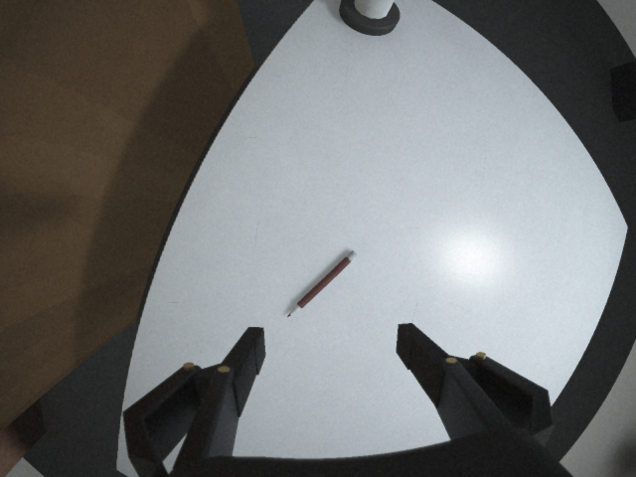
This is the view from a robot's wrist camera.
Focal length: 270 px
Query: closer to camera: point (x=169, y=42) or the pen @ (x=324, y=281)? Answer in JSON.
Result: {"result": "pen @ (x=324, y=281)"}
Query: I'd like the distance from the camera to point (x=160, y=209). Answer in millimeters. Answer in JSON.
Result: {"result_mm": 837}
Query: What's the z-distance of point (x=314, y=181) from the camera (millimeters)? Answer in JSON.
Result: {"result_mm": 321}
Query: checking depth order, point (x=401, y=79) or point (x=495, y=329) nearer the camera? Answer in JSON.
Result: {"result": "point (x=401, y=79)"}
